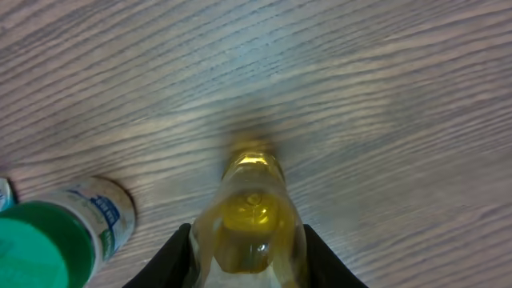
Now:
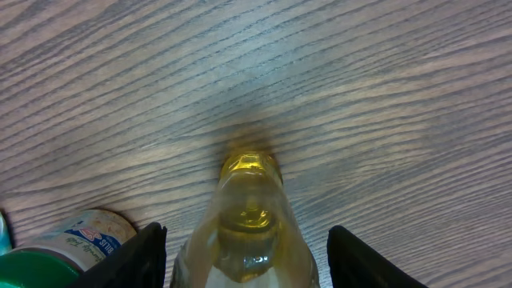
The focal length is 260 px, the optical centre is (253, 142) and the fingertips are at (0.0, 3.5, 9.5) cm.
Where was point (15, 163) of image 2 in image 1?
[20, 136]
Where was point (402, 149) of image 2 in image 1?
[366, 122]
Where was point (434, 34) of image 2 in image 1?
[394, 19]
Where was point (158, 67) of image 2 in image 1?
[148, 49]
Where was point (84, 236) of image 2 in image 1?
[82, 195]
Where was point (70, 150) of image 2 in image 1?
[69, 124]
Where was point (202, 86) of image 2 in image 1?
[187, 66]
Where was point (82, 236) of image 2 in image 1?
[81, 194]
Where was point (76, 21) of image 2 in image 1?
[74, 6]
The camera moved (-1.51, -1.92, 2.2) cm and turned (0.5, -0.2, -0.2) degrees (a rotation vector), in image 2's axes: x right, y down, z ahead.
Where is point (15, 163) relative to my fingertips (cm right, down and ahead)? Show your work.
Match in image 1: (20, 136)
Lens distortion: small
With the camera's turn undone = (20, 136) rotated by (-0.5, 0.2, 0.2) degrees = (22, 137)
Parallax in y = 137 − 163 = -26 px
Pixels from centre = 137 − 142 = -5 px
Depth = (focal length × move down − pixels from centre × move ahead) / parallax = (260 × (-1.92) − (-5) × 2.2) / (-26) = (-499.2 − (-11)) / (-26) = -488.2 / (-26) = 18.8 cm
Right of the camera ≈ -17.4 cm
Down from the camera ≈ 1.5 cm
Offset = (right, down, depth) − fingertips = (-17.4, 1.5, 18.8) − (0.0, 3.5, 9.5) = (-17.4, -2.0, 9.3) cm
Between the fingers? no
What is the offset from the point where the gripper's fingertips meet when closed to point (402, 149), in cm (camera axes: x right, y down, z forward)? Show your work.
Match in image 1: (366, 122)
Lens distortion: small
With the camera's turn undone = (366, 122) rotated by (-0.5, 0.2, 0.2) degrees = (367, 125)
Parallax in x = 367 − 402 = -35 px
Pixels from centre = 367 − 253 = 114 px
Depth = (focal length × move right − pixels from centre × move ahead) / parallax = (260 × (-1.51) − 114 × 2.2) / (-35) = (-392.6 − 250.8) / (-35) = -643.4 / (-35) = 18.4 cm
Right of the camera = (x − centre x) × depth / focal length = (402 − 253) × 18.4 / 260 = 10.5 cm
Down from the camera = (y − centre y) × depth / focal length = (149 − 142) × 18.4 / 260 = 0.5 cm
Offset = (right, down, depth) − fingertips = (10.5, 0.5, 18.4) − (0.0, 3.5, 9.5) = (10.5, -3.0, 8.9) cm
Between the fingers? no
